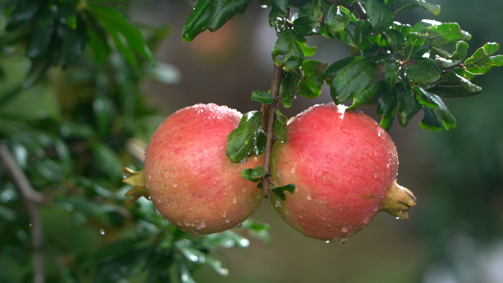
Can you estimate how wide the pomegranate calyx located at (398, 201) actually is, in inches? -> 0.8
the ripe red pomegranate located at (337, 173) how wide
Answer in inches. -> 3.1
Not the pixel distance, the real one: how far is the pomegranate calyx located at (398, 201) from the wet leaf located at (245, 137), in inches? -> 4.2
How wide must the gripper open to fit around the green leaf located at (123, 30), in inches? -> 0.7
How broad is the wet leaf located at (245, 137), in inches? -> 0.8
